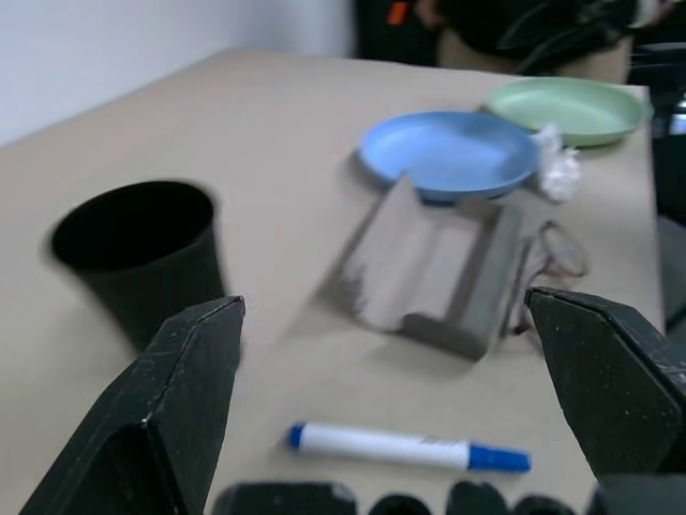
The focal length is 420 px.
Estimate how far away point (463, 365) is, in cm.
25.8
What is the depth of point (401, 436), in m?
0.216
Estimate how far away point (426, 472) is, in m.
0.209
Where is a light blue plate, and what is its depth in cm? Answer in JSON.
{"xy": [458, 155], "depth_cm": 46.6}
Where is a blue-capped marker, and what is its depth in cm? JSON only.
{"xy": [308, 437], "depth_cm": 21.7}
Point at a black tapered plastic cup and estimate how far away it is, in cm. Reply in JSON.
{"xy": [136, 279], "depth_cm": 18.4}
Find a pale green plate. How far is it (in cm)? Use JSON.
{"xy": [594, 113], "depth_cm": 53.7}
